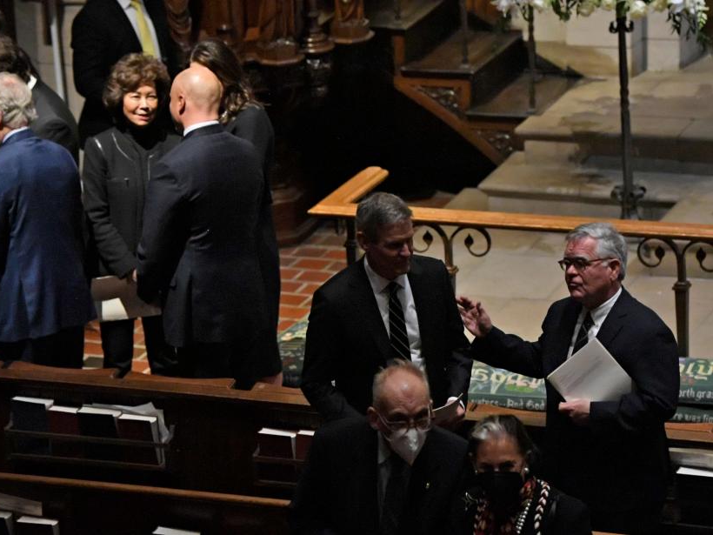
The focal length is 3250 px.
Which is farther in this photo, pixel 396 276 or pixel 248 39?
pixel 248 39

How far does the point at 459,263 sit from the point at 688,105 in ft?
8.13

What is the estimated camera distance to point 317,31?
1680cm

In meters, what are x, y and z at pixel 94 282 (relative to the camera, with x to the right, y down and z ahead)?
(-0.92, 0.05, 11.46)

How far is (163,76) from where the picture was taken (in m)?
11.2

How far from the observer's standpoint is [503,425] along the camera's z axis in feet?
25.5

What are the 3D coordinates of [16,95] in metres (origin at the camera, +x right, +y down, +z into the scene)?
(-1.15, -0.58, 10.96)

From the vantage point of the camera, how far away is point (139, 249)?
10.8 metres

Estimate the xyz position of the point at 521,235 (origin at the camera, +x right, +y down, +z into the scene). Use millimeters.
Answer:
(822, -160, 16208)

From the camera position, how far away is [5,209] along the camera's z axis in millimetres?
11103

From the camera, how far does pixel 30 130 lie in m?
11.2

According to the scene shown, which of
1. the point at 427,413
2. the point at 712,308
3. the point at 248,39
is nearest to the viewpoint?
the point at 427,413

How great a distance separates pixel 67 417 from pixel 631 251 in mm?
5081

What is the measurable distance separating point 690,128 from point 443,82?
191 centimetres

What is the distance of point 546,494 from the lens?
7675 millimetres

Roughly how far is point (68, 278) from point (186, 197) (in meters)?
1.04

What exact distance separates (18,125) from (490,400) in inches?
75.8

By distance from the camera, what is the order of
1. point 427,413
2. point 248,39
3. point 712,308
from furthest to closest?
point 248,39 → point 712,308 → point 427,413

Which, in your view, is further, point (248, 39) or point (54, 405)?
point (248, 39)

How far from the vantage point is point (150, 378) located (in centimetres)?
1059

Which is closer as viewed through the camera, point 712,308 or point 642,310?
point 642,310

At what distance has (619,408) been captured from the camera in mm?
8363

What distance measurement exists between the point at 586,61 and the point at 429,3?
3.26 feet
